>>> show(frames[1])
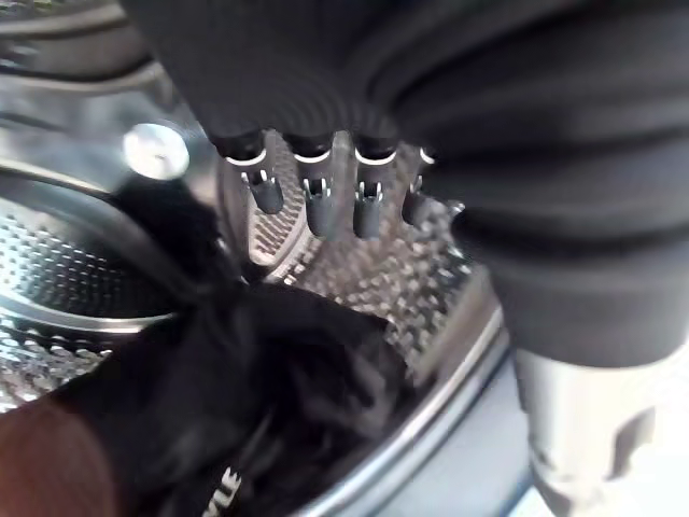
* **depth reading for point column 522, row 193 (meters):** 0.062
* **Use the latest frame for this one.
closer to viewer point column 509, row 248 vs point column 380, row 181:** point column 509, row 248
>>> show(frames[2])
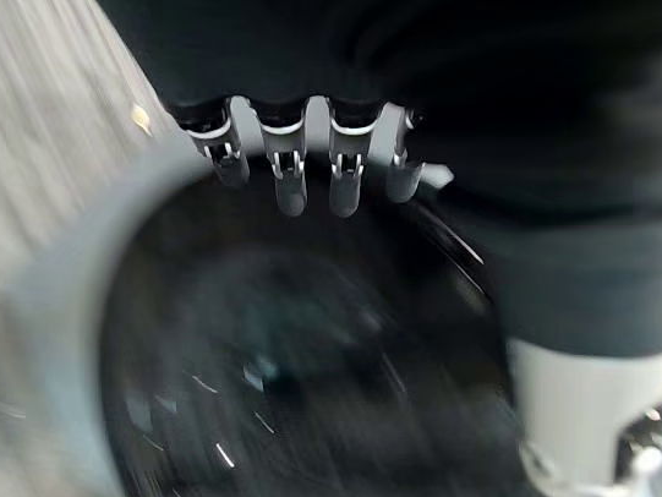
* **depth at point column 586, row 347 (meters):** 0.088
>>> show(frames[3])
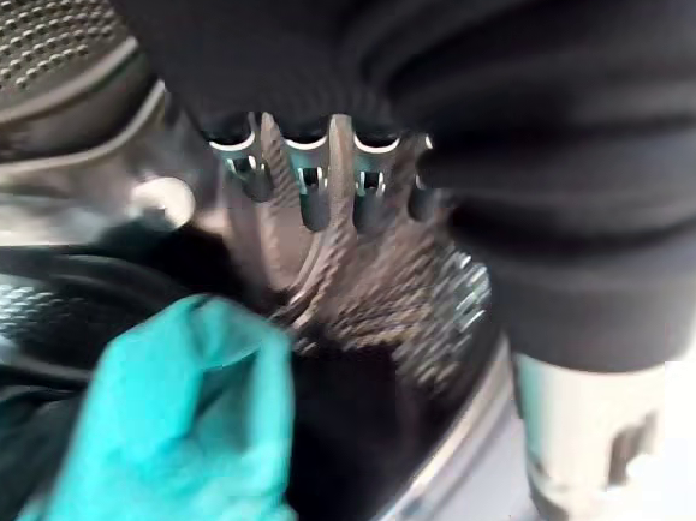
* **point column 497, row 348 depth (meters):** 0.174
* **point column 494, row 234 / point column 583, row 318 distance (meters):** 0.030
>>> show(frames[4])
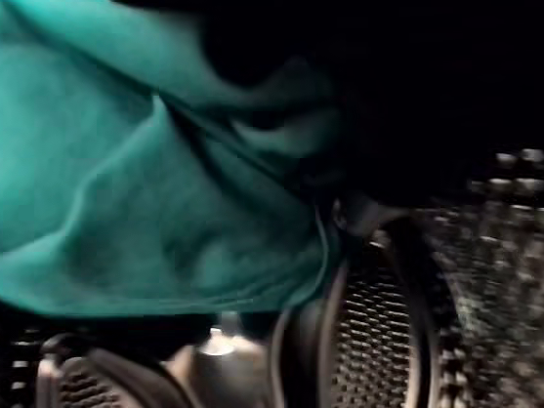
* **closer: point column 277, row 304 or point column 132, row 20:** point column 132, row 20
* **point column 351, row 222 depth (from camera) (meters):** 0.108
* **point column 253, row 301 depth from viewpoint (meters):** 0.116
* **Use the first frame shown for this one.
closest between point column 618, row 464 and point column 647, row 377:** point column 647, row 377
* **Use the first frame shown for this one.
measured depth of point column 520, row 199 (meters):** 0.063
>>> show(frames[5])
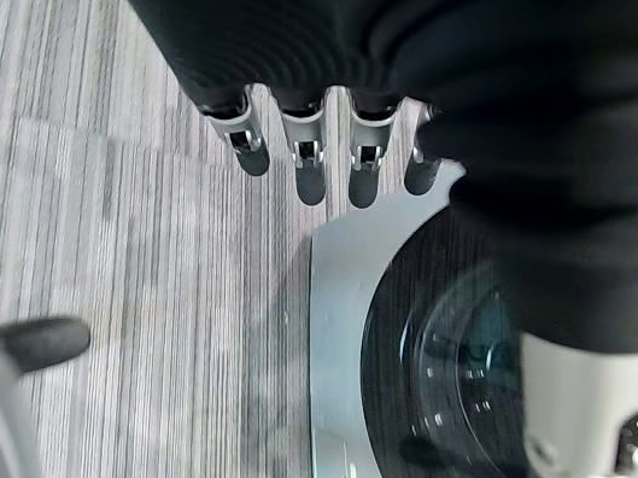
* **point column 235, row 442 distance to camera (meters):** 0.624
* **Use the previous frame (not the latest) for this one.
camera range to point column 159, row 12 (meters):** 0.083
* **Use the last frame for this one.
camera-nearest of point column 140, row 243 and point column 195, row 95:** point column 195, row 95
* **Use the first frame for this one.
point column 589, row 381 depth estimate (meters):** 0.084
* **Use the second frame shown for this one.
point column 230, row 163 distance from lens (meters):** 0.168
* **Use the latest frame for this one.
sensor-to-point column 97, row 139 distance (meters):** 0.619
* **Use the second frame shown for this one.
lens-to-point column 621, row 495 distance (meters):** 0.121
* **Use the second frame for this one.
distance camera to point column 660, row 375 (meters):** 0.087
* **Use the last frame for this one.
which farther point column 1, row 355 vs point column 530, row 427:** point column 1, row 355
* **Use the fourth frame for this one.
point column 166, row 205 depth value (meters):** 0.090
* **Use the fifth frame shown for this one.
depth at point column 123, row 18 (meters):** 0.680
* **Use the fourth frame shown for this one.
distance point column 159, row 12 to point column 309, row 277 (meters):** 0.097
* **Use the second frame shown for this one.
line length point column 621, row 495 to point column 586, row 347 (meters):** 0.075
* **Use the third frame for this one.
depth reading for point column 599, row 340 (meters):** 0.091
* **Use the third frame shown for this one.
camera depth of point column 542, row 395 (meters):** 0.105
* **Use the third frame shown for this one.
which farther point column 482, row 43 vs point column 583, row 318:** point column 583, row 318
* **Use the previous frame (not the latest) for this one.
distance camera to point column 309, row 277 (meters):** 0.120
